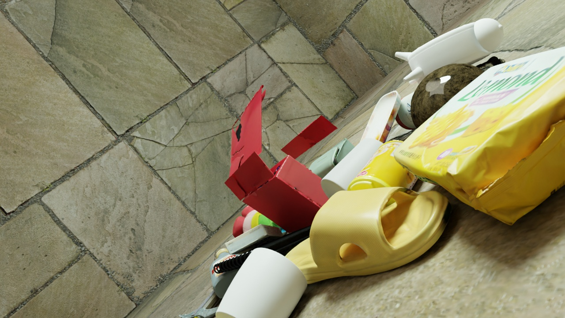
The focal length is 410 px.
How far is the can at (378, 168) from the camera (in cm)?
52.6
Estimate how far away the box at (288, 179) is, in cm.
79.1
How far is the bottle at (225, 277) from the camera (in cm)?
83.7
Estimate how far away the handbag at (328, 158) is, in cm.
101.8
